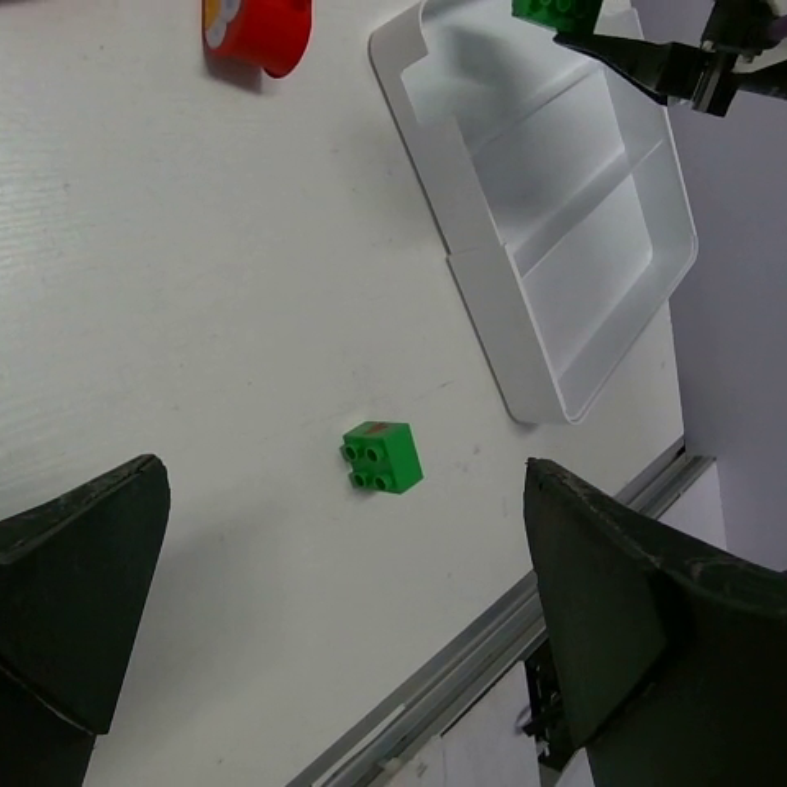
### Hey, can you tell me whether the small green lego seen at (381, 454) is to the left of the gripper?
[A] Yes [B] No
[B]

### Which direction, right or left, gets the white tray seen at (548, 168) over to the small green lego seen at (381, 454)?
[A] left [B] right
[A]

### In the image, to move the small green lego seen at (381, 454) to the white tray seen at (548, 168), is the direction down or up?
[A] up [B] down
[A]

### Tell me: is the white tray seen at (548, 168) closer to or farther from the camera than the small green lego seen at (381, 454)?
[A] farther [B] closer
[A]

